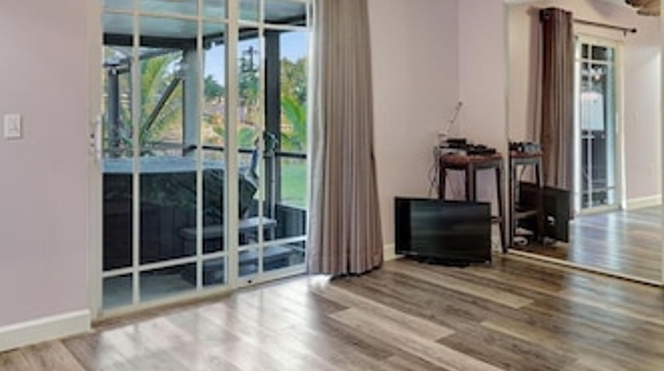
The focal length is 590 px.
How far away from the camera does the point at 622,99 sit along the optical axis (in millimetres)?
4295

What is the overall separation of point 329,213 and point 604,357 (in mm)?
1962

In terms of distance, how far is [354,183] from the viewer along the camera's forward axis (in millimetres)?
4289

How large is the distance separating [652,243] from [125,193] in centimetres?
356

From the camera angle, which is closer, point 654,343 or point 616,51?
point 654,343

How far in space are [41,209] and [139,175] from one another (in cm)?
57

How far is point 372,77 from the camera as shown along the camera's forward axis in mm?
4478

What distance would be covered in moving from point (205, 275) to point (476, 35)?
3019mm

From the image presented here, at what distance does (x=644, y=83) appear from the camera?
4.11 meters

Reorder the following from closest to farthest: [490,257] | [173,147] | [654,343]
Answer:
[654,343], [173,147], [490,257]

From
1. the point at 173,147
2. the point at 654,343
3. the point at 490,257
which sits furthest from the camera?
the point at 490,257

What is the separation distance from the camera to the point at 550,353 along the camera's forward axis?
297cm

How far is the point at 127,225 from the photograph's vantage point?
359 centimetres

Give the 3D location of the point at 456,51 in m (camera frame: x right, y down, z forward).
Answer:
(1.12, -1.21, 5.14)

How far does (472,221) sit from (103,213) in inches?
104

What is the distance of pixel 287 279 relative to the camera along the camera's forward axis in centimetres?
429

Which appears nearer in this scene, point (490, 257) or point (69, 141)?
point (69, 141)

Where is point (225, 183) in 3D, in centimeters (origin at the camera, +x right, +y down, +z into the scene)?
(-71, -3, 395)

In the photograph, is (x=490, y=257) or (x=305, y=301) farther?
(x=490, y=257)

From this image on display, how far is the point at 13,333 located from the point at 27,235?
501mm

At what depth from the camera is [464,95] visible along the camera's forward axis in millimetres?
5172

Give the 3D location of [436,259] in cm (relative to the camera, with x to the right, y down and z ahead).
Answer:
(82, 56, 468)

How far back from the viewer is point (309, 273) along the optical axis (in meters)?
4.27
